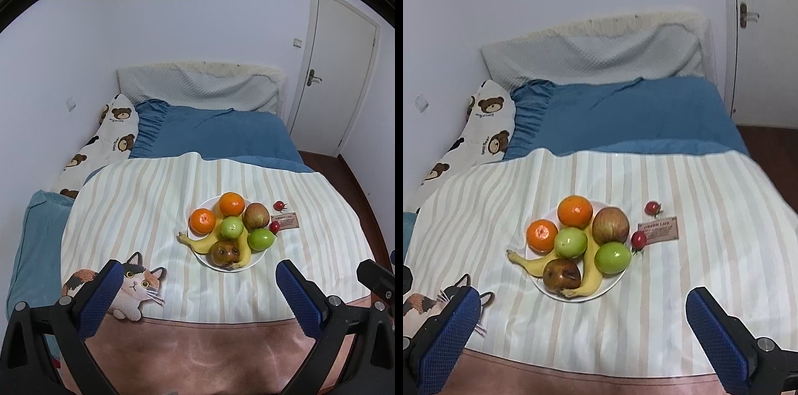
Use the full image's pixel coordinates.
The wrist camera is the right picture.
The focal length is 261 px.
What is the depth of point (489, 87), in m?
1.39
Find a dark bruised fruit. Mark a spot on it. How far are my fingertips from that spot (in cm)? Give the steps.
Where the fingertips would meet: at (583, 286), depth ≈ 12.9 cm
Dark bruised fruit: at (561, 275), depth ≈ 41.1 cm
Ahead = object depth − fingertip depth = 41.1 − 12.9 = 28.2 cm
Right of the fingertips ≈ -3.4 cm
Down from the fingertips ≈ 6.1 cm
Total distance = √(ahead² + right² + down²) = √(28.2² + (-3.4)² + 6.1²) = 29.1 cm
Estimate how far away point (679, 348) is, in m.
0.32
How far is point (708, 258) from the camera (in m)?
0.38
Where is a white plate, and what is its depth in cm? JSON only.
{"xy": [607, 285], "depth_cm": 42.8}
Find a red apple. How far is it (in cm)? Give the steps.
Pixel: (610, 225)
Edge pixels: (591, 227), (629, 223)
Apparent size = √((629 − 591)² + (227 − 223)²) = 38 px
Physical size ≈ 6.5 cm
Distance from the camera = focal length × physical size ÷ apparent size = 261 × 6.5 ÷ 38 = 44.6 cm
